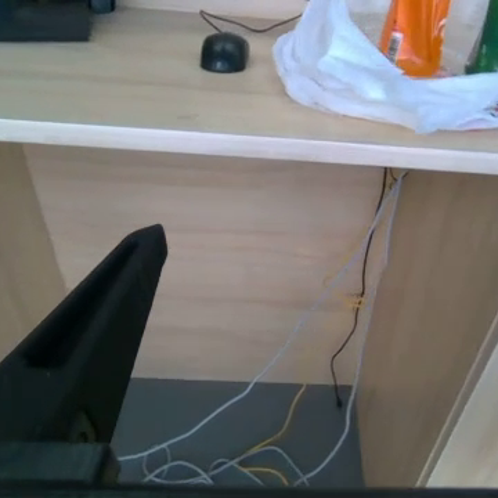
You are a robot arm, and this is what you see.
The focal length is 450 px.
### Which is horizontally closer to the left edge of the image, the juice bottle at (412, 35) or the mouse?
the mouse

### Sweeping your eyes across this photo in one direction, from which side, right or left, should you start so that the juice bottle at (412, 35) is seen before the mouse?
right

